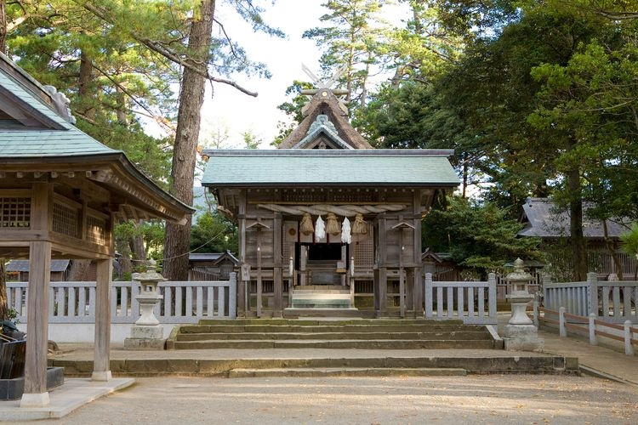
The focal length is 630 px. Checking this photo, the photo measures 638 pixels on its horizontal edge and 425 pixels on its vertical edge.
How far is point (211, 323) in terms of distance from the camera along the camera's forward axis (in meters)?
14.5

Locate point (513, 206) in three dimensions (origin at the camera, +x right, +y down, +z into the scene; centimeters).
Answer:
(1013, -33, 3284)

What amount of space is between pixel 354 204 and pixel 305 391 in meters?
7.38

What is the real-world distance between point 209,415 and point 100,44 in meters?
11.1

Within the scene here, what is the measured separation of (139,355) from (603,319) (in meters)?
11.2

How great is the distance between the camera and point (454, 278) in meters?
28.1

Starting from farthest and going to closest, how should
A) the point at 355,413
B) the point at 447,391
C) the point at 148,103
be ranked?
the point at 148,103, the point at 447,391, the point at 355,413

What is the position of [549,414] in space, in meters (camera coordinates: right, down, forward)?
(2.82, 2.48, 7.73)

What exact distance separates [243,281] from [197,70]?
593 cm

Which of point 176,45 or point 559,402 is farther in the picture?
point 176,45

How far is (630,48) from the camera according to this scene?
37.9 feet

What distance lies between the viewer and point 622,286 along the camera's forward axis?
1599 centimetres

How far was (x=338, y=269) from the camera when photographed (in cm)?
2155

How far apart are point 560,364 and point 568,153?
413 centimetres

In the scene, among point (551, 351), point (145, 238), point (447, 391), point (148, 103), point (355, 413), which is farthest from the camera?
point (145, 238)

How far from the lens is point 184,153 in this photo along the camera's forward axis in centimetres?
1952

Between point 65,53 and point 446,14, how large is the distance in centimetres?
1301

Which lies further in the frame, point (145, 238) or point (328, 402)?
point (145, 238)

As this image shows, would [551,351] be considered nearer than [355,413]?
No

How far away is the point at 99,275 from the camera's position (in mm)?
9656

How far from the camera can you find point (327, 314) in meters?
16.6

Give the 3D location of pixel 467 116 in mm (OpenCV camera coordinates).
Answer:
(5386, -3503, 22859)

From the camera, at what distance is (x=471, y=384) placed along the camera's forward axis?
10047 millimetres
